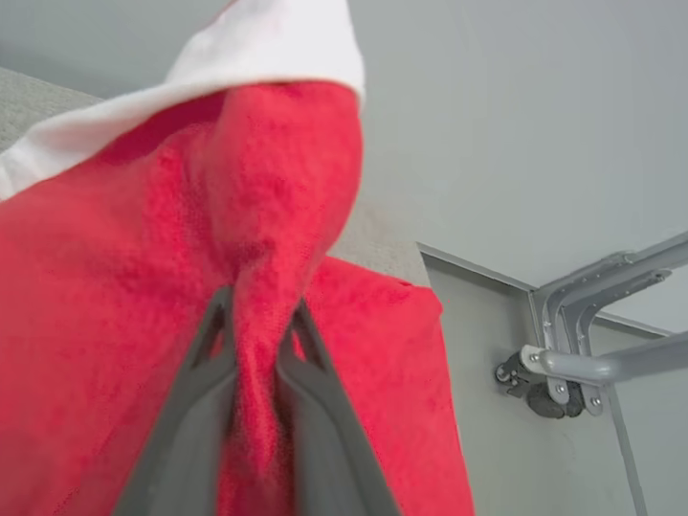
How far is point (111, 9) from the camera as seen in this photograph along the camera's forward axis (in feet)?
1.492

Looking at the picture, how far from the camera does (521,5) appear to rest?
0.505 meters

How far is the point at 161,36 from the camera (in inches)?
19.18

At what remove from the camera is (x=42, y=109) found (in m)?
0.239

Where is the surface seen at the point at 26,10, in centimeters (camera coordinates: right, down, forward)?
(-32.9, -26.2, 44.1)

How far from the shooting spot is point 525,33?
0.531 m

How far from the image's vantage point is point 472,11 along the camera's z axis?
0.505 meters

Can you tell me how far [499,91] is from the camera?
22.92 inches

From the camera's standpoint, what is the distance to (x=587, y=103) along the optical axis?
591 mm

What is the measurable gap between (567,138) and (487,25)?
0.191 metres

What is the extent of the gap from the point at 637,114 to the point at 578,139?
0.206ft

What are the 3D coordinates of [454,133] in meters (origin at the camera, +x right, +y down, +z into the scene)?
(0.136, -0.159, 0.634)

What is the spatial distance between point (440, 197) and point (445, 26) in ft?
0.842

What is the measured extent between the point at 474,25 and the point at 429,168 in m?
0.213

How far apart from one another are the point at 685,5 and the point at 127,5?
545mm

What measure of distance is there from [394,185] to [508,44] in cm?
24.1

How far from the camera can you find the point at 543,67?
1.845 feet

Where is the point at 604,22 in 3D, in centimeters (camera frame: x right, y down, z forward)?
(25.8, -23.6, 51.9)
